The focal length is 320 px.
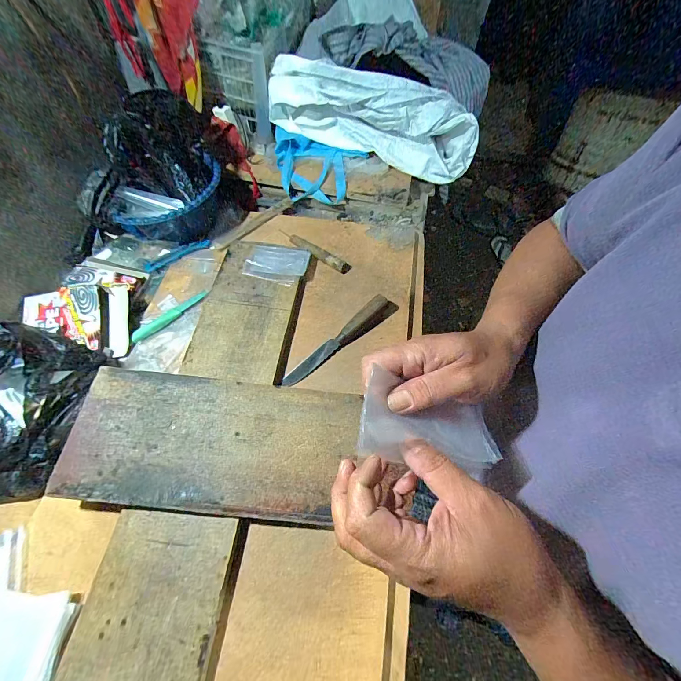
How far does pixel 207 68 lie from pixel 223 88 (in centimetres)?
4.2

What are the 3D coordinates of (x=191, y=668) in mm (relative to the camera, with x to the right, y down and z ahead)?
(-168, 370, 362)

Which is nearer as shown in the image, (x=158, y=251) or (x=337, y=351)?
(x=337, y=351)

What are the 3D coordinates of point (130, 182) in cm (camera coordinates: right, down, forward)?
(-42.5, -32.0, 65.1)

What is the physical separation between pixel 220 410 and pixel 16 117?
58.5 centimetres

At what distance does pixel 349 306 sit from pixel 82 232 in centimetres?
55.4

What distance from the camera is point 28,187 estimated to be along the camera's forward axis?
0.566 m

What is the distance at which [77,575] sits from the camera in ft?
1.380

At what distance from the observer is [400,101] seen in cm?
67.8

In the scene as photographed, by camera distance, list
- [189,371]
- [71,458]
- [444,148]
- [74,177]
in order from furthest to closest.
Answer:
[444,148]
[74,177]
[189,371]
[71,458]

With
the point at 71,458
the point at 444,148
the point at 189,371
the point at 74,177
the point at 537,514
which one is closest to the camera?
the point at 537,514

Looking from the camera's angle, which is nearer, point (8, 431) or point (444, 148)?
point (8, 431)

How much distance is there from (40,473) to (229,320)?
33.8 cm

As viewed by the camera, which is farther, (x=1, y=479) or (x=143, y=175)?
(x=143, y=175)

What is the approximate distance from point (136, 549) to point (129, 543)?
1.3 centimetres

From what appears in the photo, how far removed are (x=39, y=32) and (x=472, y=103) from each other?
3.110ft

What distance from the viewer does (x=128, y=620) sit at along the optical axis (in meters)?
0.381

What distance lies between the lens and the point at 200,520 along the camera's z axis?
43.3 cm

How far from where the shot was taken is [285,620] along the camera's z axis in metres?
0.401

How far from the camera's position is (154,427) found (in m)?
0.457

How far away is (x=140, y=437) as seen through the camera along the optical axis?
0.450m

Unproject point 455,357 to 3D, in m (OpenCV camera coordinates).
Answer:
(0.086, 0.013, 0.242)

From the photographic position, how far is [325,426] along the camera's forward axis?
0.479 meters
